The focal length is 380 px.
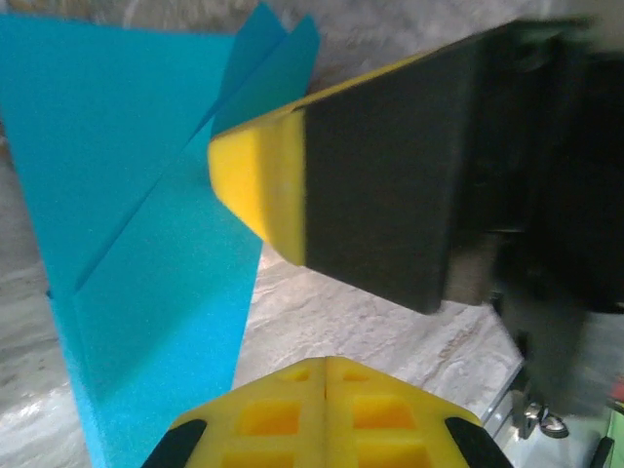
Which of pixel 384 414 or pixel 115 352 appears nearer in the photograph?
pixel 384 414

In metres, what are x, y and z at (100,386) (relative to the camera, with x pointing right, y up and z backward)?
(-0.057, -0.040, -0.100)

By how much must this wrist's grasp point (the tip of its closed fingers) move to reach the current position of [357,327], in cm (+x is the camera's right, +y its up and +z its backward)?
(1.6, -0.5, -7.4)

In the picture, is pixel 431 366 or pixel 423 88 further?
pixel 431 366

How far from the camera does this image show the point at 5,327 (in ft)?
0.28

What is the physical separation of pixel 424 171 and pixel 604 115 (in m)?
0.03

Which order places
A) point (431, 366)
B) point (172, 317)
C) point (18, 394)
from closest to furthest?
1. point (18, 394)
2. point (172, 317)
3. point (431, 366)

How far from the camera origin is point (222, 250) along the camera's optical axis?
116mm

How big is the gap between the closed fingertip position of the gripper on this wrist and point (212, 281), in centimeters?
4.5

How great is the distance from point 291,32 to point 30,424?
128 millimetres

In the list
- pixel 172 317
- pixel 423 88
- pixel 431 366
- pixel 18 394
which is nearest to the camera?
pixel 423 88

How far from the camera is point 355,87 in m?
0.07

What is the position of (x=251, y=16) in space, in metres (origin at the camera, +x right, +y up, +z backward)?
(-0.019, 0.063, -0.109)

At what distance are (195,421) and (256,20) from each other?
105 mm

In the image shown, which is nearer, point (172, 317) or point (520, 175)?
point (520, 175)

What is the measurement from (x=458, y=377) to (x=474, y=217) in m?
0.19

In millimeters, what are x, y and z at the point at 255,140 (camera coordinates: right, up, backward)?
(-13, 21, -85)

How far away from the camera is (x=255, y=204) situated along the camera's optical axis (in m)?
0.09

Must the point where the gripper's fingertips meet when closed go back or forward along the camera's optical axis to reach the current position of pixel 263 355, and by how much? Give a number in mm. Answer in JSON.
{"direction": "forward", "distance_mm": 42}

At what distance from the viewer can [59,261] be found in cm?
8.9

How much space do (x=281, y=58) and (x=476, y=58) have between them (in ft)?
0.23

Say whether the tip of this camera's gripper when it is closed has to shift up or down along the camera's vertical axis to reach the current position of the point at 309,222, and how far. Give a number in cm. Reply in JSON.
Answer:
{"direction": "up", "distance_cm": 3.8}

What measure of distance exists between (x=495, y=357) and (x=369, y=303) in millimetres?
164

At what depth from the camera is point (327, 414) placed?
0.07 metres

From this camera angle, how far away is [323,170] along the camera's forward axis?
0.255 feet

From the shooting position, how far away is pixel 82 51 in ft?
0.28

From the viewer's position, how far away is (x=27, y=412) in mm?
91
